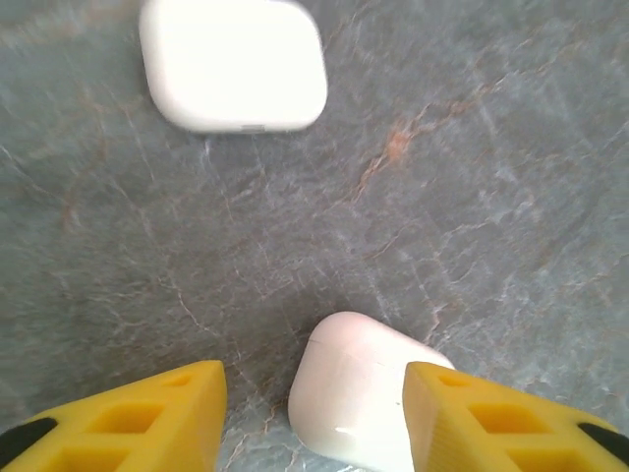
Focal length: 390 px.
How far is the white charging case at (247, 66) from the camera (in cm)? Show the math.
Physical span ≈ 5.8 cm
Opposite edges: (144, 66), (323, 66)
Span in the image = 323 - 144 = 179 px
Depth = focal length * physical span / span in the image = 390 * 5.8 / 179 = 12.6 cm
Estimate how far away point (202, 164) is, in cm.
12.8
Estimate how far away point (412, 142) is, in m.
0.169
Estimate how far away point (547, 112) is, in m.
0.217
